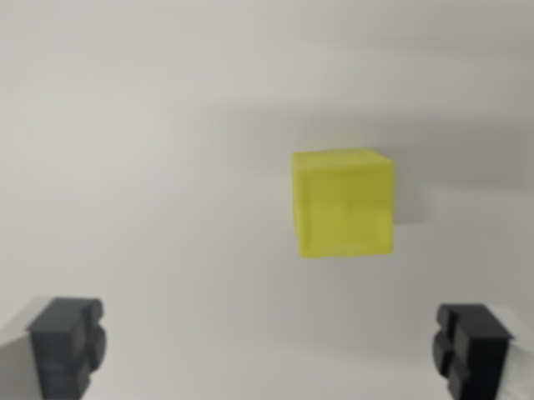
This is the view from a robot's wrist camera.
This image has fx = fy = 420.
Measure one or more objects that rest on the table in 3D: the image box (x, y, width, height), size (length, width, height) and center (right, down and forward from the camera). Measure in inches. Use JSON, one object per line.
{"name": "yellow cube", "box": [292, 149, 102, 109], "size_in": [2.3, 2.2, 2.0], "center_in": [1.8, 0.0, 10.5]}

